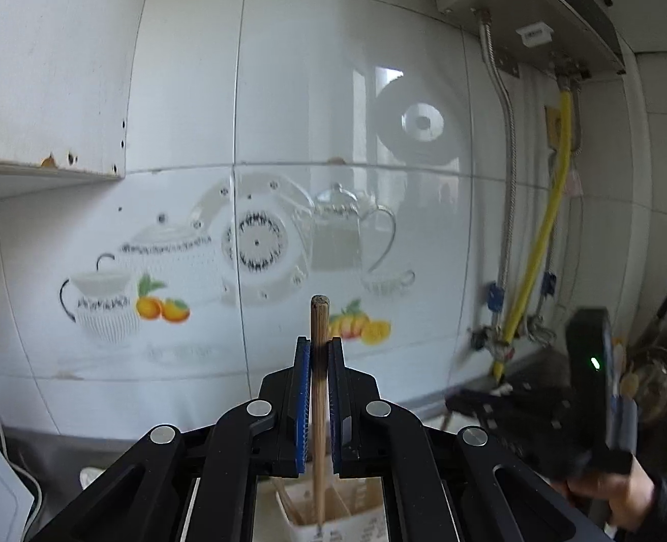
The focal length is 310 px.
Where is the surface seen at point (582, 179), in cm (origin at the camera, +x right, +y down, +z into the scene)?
(52.6, -18.9, 48.1)

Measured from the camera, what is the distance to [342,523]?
242 mm

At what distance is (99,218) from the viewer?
0.885 feet

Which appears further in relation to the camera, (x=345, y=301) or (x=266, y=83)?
(x=345, y=301)

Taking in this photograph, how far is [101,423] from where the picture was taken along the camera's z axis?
317 millimetres

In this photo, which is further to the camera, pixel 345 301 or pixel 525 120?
pixel 525 120

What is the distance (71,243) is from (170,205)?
13.3 centimetres

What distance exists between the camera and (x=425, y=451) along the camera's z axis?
0.06 meters

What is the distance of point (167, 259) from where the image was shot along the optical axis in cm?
30.9

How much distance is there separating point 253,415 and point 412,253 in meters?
0.36

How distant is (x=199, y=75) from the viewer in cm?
27.0

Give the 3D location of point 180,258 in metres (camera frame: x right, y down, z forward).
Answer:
(-0.167, -0.014, 0.314)

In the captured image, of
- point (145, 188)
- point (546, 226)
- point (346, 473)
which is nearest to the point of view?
point (346, 473)

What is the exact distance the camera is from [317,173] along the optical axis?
1.130 feet

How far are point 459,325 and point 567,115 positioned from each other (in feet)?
1.29

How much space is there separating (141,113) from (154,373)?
309mm

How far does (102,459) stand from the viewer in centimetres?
30.6

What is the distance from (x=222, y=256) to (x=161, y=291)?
0.08 meters

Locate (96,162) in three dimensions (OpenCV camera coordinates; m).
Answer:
(-0.194, -0.089, 0.192)

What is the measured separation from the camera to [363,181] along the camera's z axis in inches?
14.36

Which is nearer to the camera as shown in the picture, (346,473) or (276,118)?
(346,473)

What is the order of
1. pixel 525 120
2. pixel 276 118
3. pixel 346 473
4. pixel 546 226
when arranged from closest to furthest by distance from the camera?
pixel 346 473
pixel 276 118
pixel 546 226
pixel 525 120

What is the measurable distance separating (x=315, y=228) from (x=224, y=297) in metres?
0.13
